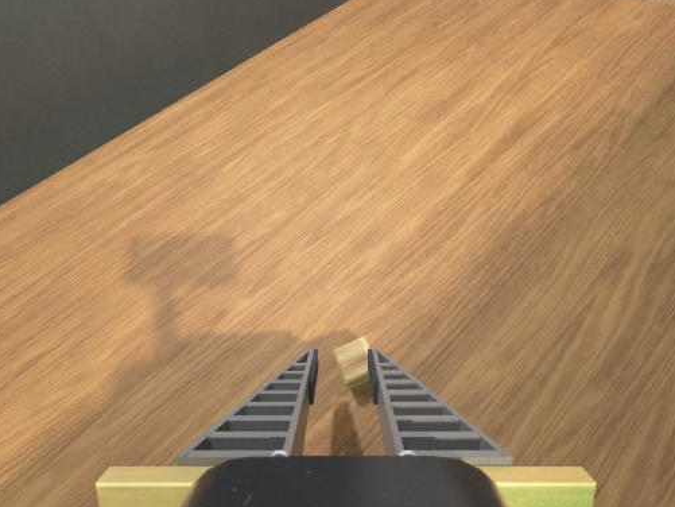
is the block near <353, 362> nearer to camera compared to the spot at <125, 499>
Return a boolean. False
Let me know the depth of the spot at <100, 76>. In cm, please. 40.9 cm
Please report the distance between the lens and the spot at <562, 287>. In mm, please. 195 mm
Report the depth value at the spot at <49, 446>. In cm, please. 19.8 cm
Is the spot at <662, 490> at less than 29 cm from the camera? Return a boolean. True
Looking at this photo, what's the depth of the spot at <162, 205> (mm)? 301 mm
